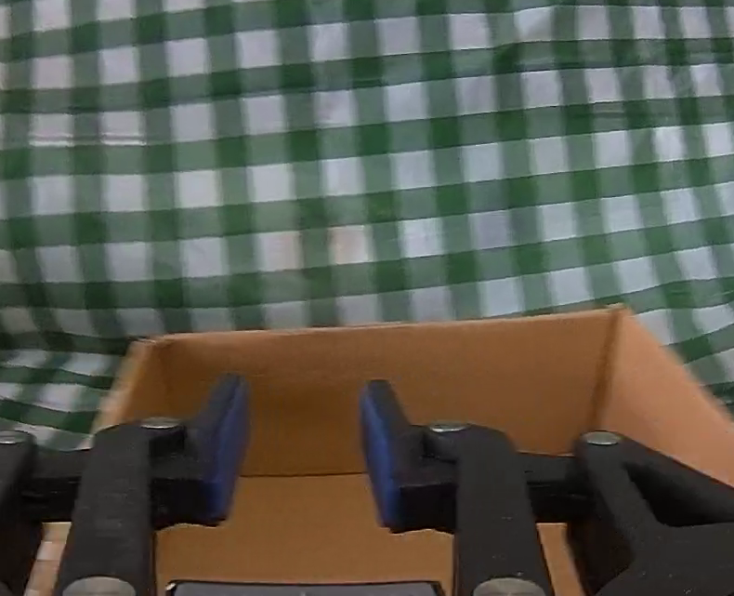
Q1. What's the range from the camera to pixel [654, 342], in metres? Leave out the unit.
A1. 0.355

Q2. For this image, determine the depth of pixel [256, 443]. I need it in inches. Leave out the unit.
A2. 16.2

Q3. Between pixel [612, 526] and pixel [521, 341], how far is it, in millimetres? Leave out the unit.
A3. 328

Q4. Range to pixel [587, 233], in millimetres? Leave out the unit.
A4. 601

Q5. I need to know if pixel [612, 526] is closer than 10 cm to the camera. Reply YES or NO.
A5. YES

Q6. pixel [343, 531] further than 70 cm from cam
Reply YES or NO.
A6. NO

